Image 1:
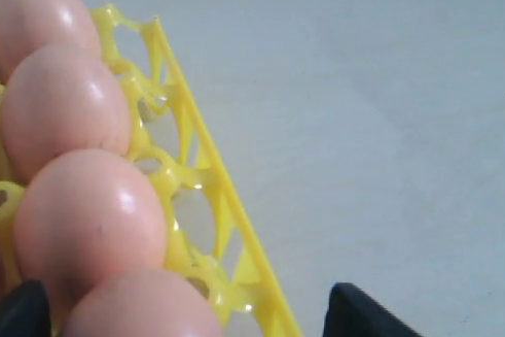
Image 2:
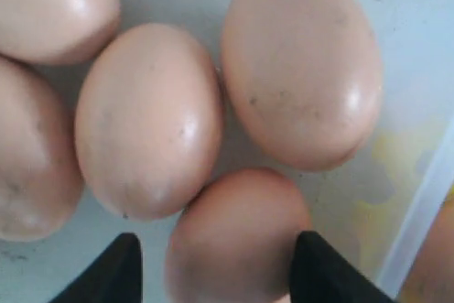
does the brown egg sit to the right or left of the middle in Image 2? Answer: Right
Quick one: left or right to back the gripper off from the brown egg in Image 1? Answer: Right
